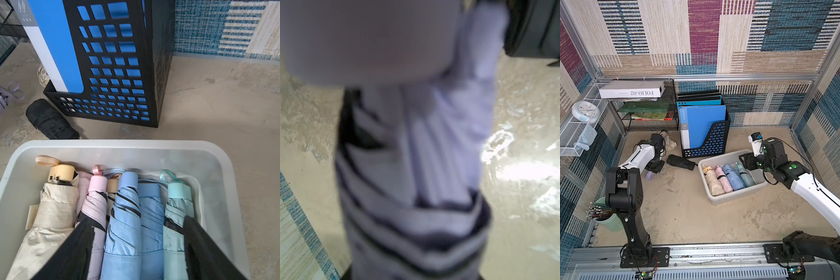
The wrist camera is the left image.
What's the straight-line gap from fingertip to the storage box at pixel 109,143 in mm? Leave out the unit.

131

